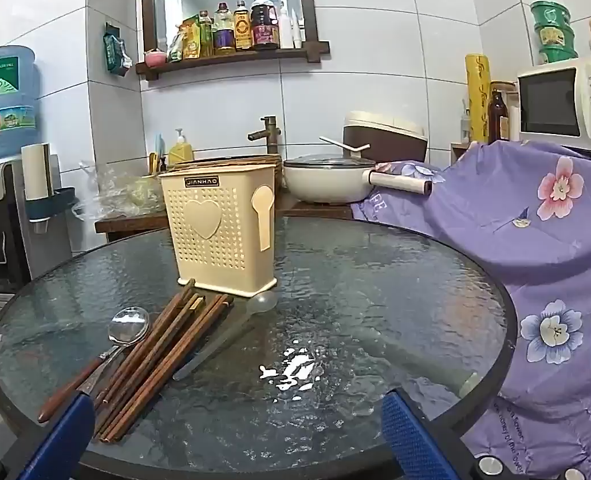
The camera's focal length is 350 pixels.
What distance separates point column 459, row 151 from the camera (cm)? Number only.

131.9

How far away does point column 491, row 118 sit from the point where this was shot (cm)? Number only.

103.4

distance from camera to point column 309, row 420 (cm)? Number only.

22.6

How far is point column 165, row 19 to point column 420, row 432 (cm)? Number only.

167.3

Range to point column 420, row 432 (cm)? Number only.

7.9

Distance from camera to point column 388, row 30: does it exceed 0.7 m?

Yes.

